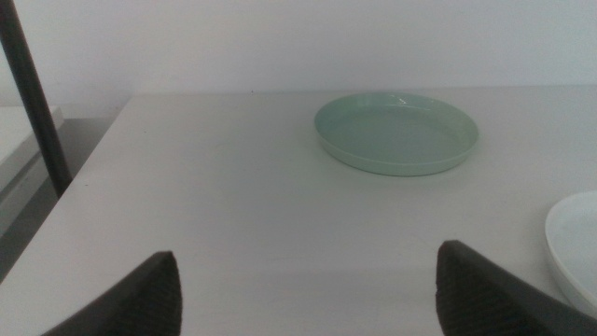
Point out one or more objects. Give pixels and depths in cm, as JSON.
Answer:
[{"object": "green bowl", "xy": [396, 133], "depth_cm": 51.1}, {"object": "pale shelf", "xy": [19, 140], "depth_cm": 49.8}, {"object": "dark pole", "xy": [34, 93], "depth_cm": 38.2}]

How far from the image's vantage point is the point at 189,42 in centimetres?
58.7

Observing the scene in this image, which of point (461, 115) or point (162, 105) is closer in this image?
point (461, 115)

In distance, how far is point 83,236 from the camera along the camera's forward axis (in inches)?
14.25

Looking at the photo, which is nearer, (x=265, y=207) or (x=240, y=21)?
(x=265, y=207)

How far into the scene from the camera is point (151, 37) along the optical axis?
58.2 centimetres

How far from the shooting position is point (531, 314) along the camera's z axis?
0.078 m

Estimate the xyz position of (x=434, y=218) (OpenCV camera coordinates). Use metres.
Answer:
(0.116, 0.043, 0.375)

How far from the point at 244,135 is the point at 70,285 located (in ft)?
0.847

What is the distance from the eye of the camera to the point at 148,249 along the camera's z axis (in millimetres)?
347

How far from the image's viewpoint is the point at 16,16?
1.154 feet

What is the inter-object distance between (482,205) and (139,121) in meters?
0.423

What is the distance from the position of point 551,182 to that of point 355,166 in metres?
0.194

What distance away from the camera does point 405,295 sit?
0.303m

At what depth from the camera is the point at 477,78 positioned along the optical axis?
0.629 m

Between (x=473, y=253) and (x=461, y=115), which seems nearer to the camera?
(x=473, y=253)

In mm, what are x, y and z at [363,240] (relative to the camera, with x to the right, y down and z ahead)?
(50, 59, 353)

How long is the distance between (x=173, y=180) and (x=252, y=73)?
0.795 feet
